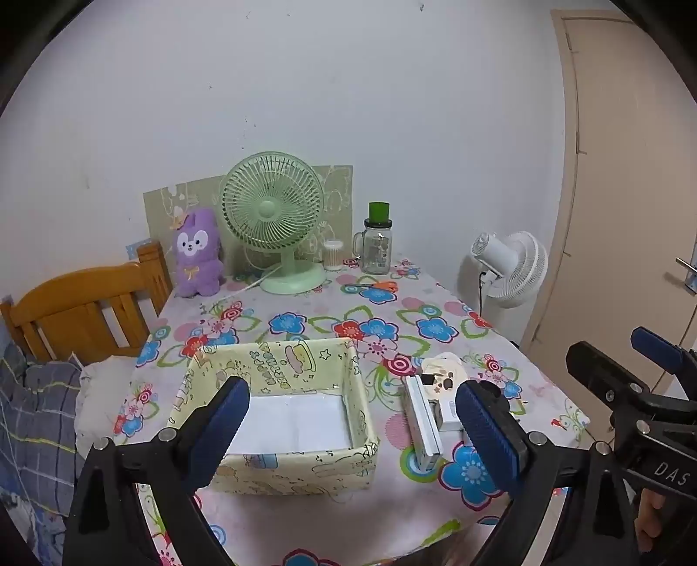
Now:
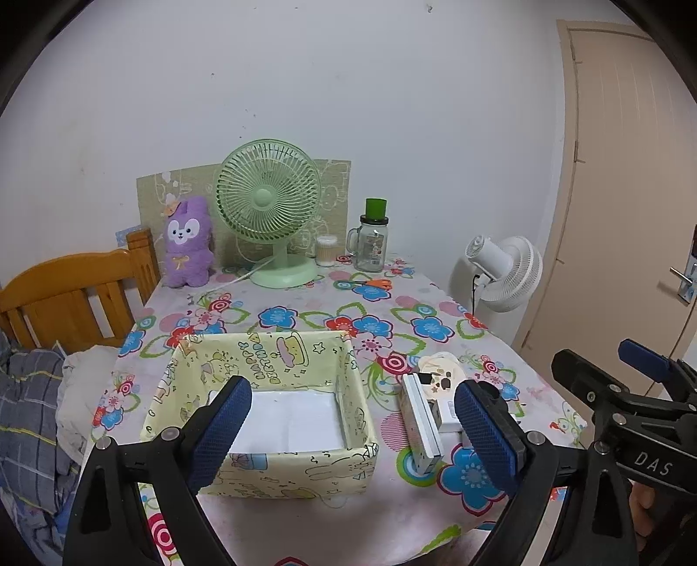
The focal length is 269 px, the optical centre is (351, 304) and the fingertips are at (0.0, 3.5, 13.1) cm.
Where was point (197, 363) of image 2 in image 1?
[212, 372]
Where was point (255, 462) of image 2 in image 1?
[266, 461]
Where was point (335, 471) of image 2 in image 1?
[339, 468]
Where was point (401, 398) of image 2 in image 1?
[405, 398]
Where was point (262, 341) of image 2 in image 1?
[271, 350]
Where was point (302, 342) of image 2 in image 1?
[308, 349]
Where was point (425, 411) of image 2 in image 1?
[426, 412]
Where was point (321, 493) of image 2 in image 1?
[328, 489]
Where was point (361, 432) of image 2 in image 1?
[363, 433]
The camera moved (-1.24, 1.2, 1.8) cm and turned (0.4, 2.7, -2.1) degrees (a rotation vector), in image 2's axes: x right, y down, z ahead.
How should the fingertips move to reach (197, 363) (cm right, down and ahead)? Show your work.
In image 1: (212, 372)
Lens distortion: too large to triangulate
Depth: about 28.0 cm
Right of the camera: about -18.5 cm
Down from the camera: about 7.1 cm
Offset = (right, down, depth) - fingertips = (-18.5, 7.1, 28.0) - (0.0, 3.5, 13.1) = (-18.5, 3.6, 14.9) cm
Between the fingers? no
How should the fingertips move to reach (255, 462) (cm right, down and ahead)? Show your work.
In image 1: (266, 461)
Lens distortion: too large to triangulate
Depth: about 15.7 cm
Right of the camera: about -6.8 cm
Down from the camera: about 11.1 cm
Offset = (right, down, depth) - fingertips = (-6.8, 11.1, 15.7) - (0.0, 3.5, 13.1) = (-6.8, 7.6, 2.6) cm
Between the fingers? no
